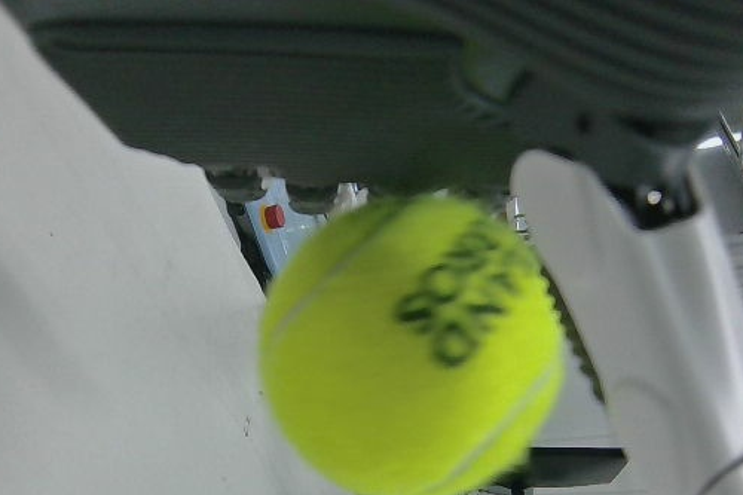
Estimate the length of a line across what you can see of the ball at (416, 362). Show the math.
Actual span ≈ 8.0 cm
Edges: (352, 209), (471, 491)
Span in the image = √((471 − 352)² + (491 − 209)²) = 306 px
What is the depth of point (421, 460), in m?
0.172
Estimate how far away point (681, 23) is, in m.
0.073
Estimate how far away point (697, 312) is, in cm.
10.0
